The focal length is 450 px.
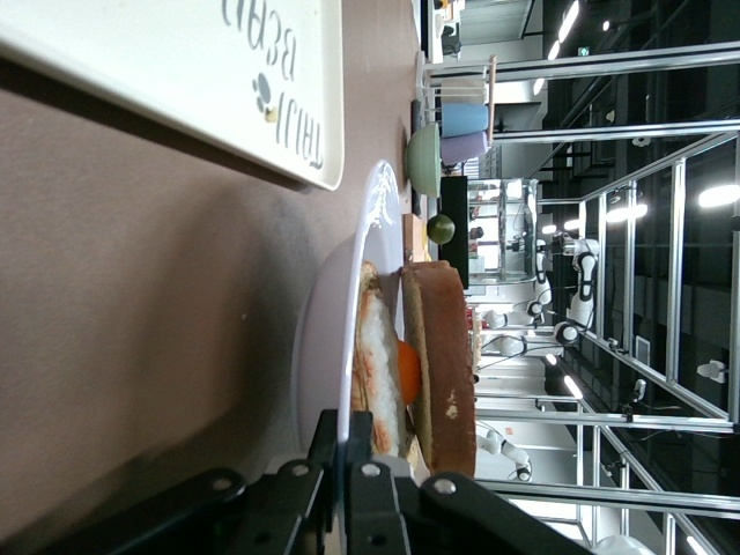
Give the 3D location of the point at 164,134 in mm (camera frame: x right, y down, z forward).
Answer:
(-69, -49, 148)

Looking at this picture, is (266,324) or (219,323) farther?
(266,324)

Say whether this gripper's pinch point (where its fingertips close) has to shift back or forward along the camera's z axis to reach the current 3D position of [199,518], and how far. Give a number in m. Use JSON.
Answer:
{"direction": "back", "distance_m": 0.064}

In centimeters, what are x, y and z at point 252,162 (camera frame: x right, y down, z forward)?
(-5.7, -5.7, 21.1)

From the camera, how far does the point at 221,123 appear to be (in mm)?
178

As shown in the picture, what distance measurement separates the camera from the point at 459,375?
180mm

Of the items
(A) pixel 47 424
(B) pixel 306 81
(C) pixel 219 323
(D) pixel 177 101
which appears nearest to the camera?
(A) pixel 47 424

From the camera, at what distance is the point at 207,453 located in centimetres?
17.0

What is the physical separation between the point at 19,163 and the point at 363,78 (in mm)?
412

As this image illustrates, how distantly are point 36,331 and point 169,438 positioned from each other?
6.3 centimetres

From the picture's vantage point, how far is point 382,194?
8.82 inches

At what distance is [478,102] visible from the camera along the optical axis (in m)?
1.04

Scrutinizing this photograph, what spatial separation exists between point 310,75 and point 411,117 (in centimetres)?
65.9

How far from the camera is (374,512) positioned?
94 millimetres

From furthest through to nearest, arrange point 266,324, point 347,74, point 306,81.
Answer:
point 347,74
point 306,81
point 266,324

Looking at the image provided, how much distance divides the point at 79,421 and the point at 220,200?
0.322 ft

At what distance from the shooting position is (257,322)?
0.21 m

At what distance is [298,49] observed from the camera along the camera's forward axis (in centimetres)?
26.4

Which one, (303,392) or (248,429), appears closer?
(303,392)

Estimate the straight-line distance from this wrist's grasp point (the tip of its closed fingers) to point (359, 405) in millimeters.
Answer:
20

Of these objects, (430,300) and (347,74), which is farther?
(347,74)

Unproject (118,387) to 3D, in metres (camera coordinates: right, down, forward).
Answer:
(-0.073, 0.030, 0.127)

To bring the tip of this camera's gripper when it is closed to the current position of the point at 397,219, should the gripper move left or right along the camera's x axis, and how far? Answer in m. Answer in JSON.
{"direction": "right", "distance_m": 0.025}

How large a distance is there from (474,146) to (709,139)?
130.5cm

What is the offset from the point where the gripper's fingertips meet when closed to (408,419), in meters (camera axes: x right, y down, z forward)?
(0.027, 0.001, 0.043)

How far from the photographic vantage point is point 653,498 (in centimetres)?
126.0

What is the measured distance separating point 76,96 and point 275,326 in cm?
14.4
